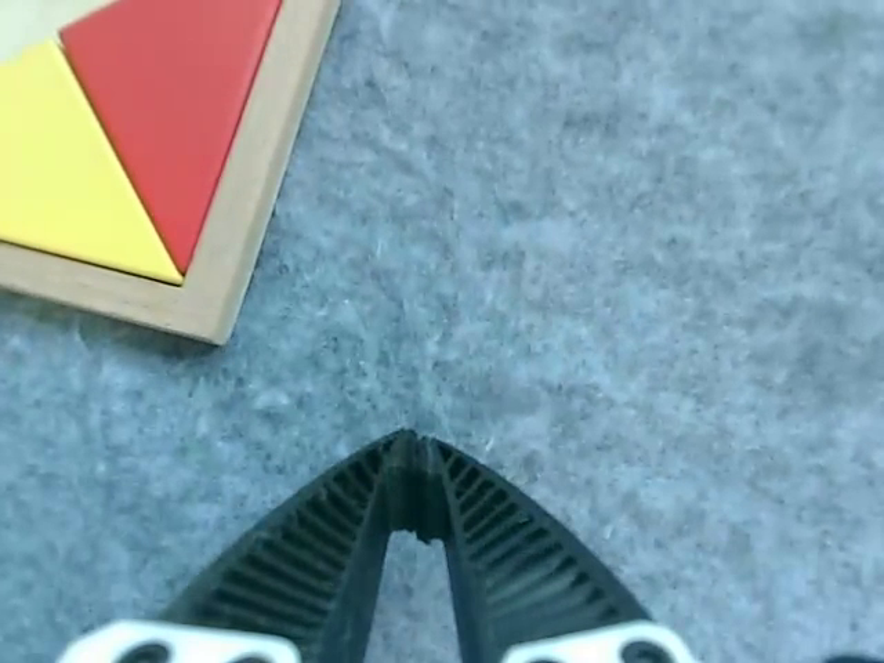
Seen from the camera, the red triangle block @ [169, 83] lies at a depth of 0.14 metres.
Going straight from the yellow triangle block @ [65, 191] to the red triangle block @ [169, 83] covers 0.03 metres.
